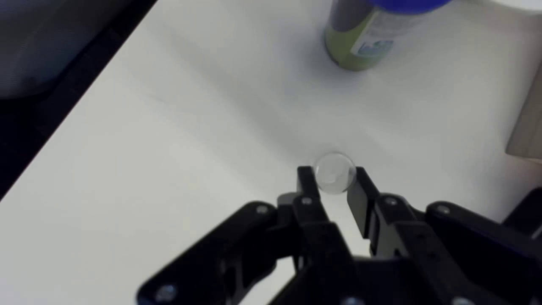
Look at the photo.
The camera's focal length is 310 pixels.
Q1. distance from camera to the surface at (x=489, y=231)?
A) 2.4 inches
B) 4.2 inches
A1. B)

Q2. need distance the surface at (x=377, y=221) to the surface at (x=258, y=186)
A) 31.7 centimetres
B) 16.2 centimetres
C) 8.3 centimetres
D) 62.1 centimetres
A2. B)

